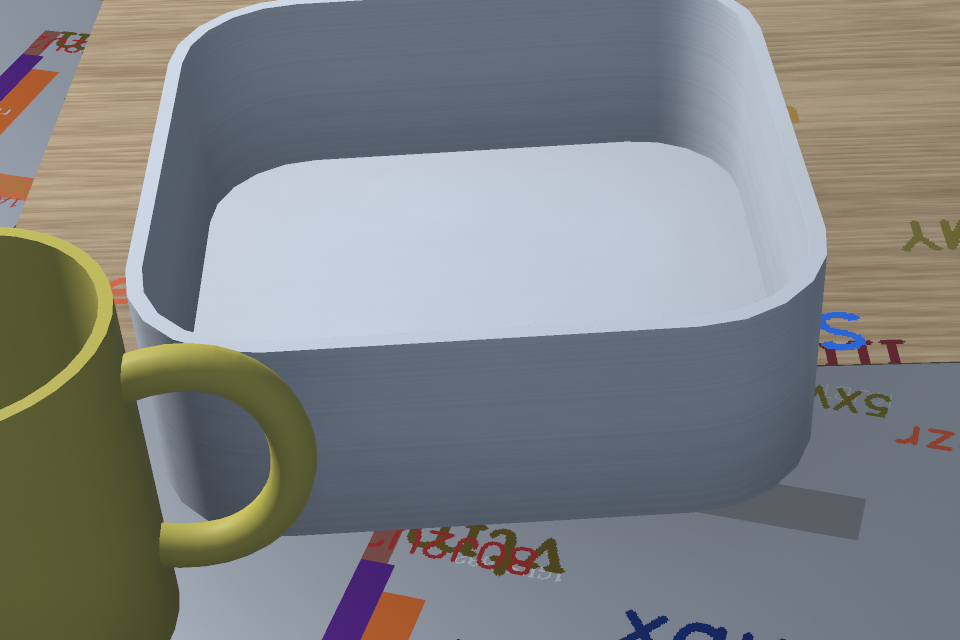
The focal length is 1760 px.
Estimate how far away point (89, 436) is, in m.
0.348
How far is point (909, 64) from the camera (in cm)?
57.9
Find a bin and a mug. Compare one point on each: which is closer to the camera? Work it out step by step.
Bin: at (480, 226), depth ≈ 51.4 cm
Mug: at (96, 460), depth ≈ 35.2 cm
Depths: 35.2 < 51.4
Closer to the camera: mug
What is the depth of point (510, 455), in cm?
40.8
